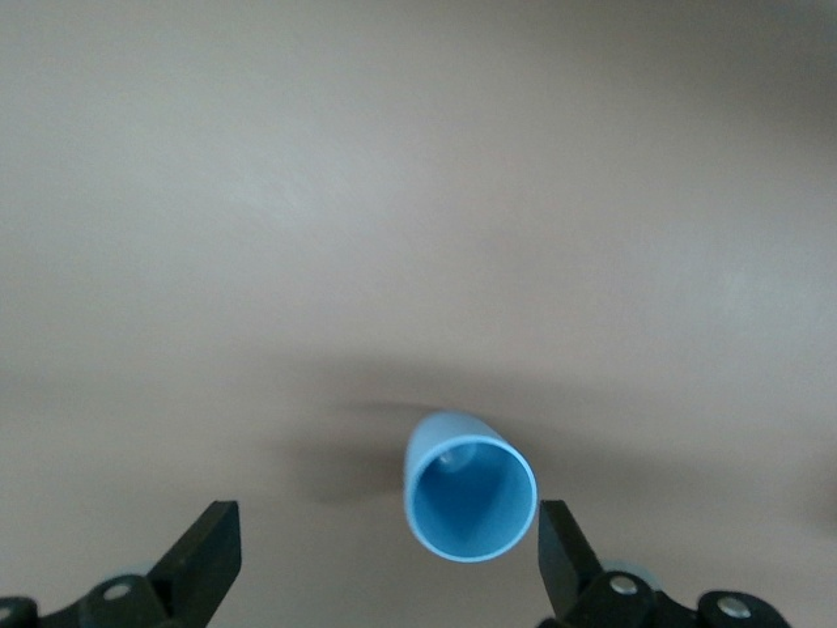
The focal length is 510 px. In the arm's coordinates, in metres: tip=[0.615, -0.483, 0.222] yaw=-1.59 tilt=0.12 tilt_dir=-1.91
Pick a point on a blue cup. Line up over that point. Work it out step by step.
Blue cup: pixel (468, 484)
Going straight down, the gripper lands at: (375, 366)
Offset right in the image ≈ 0.062 m
Offset up in the image ≈ -0.079 m
Image right, in the arm's axes = (cos(yaw), sin(yaw)) = (cos(-1.59), sin(-1.59)) = (-0.019, -1.000)
Image up, in the arm's axes = (-sin(yaw), cos(yaw)) = (1.000, -0.019)
Move = offset right · image right + offset up · image up = 0.062 · (-0.019, -1.000) + (-0.079) · (1.000, -0.019) = (-0.080, -0.060) m
Goal = tip + move = (0.615, -0.483) + (-0.080, -0.060) = (0.535, -0.543) m
Distance to move = √((-0.080)² + (-0.060)²) = 0.100 m
Lined up already (within 0.02 m)? 0.100 ≥ 0.02, so no
